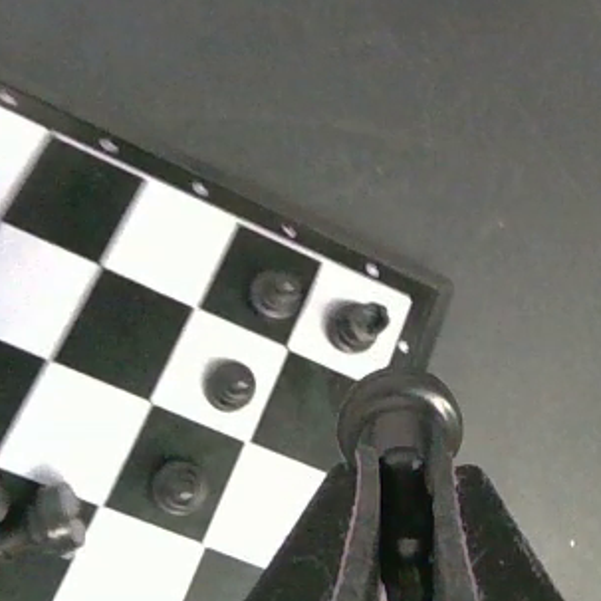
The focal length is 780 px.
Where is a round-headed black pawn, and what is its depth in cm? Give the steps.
Position in the image: (179, 488)
Endpoints: (151, 487), (207, 487)
Size in the image = 207 − 151 = 56 px
True size ≈ 1.6 cm
Depth = focal length × true size / size in the image = 780 × 1.6 / 56 = 22.3 cm
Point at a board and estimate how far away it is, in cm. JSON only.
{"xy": [8, 284], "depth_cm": 22.7}
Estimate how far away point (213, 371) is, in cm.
23.6
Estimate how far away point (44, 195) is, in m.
0.237
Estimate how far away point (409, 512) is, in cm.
8.5
